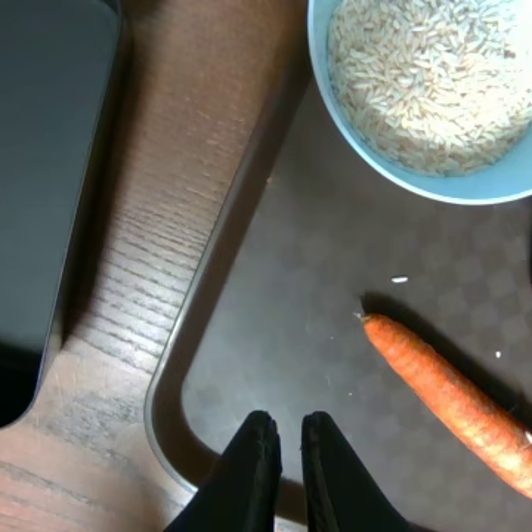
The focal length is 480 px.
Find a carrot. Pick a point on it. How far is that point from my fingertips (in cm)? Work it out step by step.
Where the fingertips would meet: at (280, 436), depth ≈ 9.5 cm
Carrot: at (528, 466), depth ≈ 21.8 cm
Forward = object depth − fingertip depth = 21.8 − 9.5 = 12.3 cm
Right of the fingertips ≈ 11.2 cm
Down from the fingertips ≈ 5.7 cm
Total distance = √(forward² + right² + down²) = √(12.3² + 11.2² + 5.7²) = 17.6 cm
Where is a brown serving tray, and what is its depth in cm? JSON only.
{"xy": [325, 231], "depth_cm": 21.6}
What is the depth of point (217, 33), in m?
0.198
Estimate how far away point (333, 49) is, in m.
0.183
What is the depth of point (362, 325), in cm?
22.7
